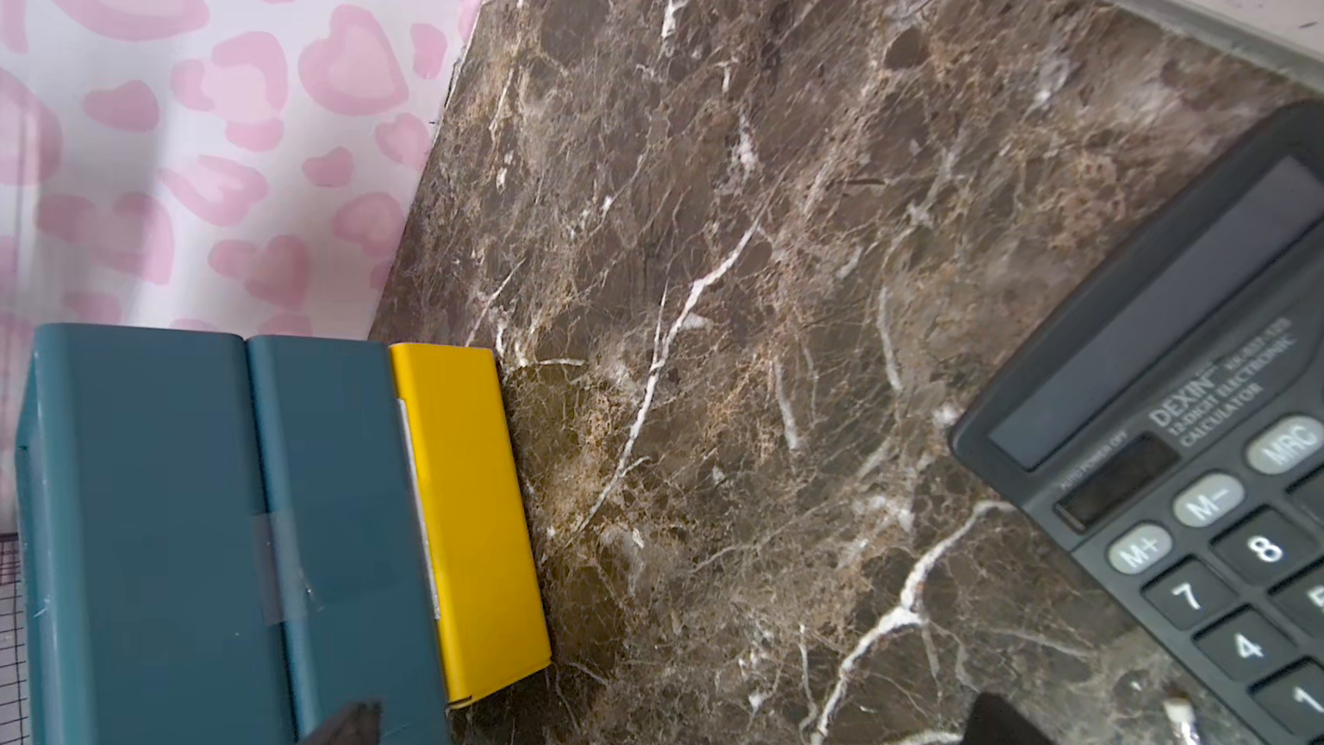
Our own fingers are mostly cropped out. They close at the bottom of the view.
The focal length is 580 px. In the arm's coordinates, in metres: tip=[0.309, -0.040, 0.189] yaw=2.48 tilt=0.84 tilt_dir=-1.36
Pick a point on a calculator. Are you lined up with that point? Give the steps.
Calculator: pixel (1236, 431)
Where the gripper would land if lowered vertically: (953, 555)
Error right in the image ≈ 0.080 m
Error up in the image ≈ 0.047 m
Image right, in the arm's axes = (cos(yaw), sin(yaw)) = (cos(2.48), sin(2.48)) = (-0.789, 0.614)
Image up, in the arm's axes = (-sin(yaw), cos(yaw)) = (-0.614, -0.789)
Move = error right · image right + error up · image up = 0.080 · (-0.789, 0.614) + 0.047 · (-0.614, -0.789) = (-0.092, 0.012) m
Goal = tip + move = (0.309, -0.040) + (-0.092, 0.012) = (0.217, -0.028) m
Distance to move = √((-0.092)² + 0.012²) = 0.093 m
Lined up (within 0.02 m)? 0.093 ≥ 0.02, so no
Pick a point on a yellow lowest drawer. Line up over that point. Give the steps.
Yellow lowest drawer: pixel (489, 607)
Where the gripper would land if lowered vertically: (953, 555)
Error right in the image ≈ -0.237 m
Error up in the image ≈ -0.053 m
Image right, in the arm's axes = (cos(yaw), sin(yaw)) = (cos(2.48), sin(2.48)) = (-0.789, 0.614)
Image up, in the arm's axes = (-sin(yaw), cos(yaw)) = (-0.614, -0.789)
Move = error right · image right + error up · image up = -0.237 · (-0.789, 0.614) + (-0.053) · (-0.614, -0.789) = (0.220, -0.104) m
Goal = tip + move = (0.309, -0.040) + (0.220, -0.104) = (0.529, -0.144) m
Distance to move = √(0.220² + (-0.104)²) = 0.243 m
Lined up before the move (within 0.02 m)? 0.243 ≥ 0.02, so no
